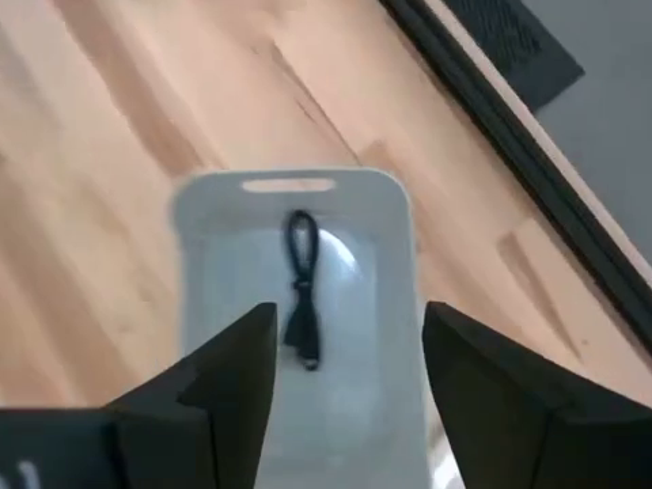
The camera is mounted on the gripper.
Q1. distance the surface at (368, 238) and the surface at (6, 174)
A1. 0.274 meters.

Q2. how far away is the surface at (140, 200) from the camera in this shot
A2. 0.323 meters.

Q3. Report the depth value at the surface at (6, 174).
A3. 0.317 meters.

